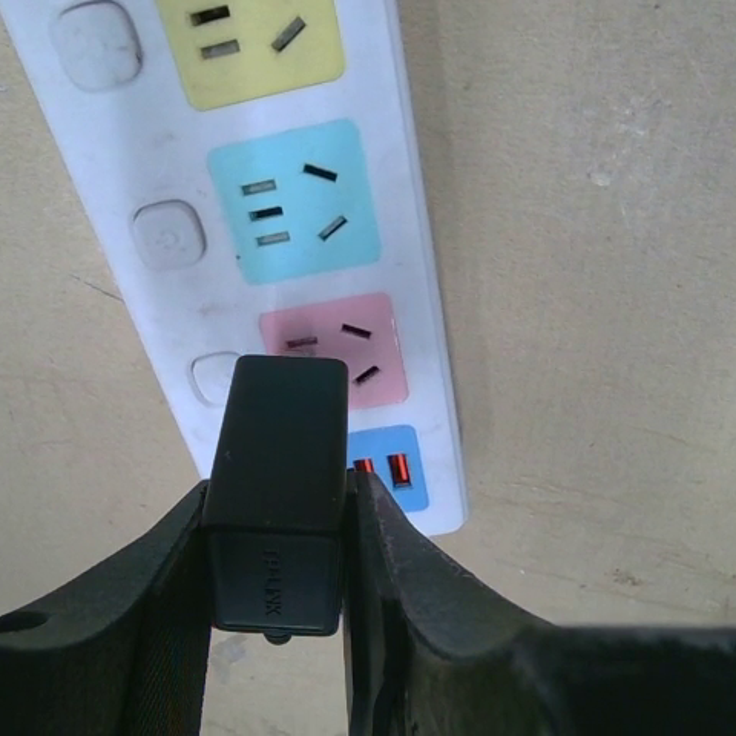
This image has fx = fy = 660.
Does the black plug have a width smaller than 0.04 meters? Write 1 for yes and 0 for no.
1
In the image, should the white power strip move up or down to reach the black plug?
down
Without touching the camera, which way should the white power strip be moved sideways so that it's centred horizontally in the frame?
right
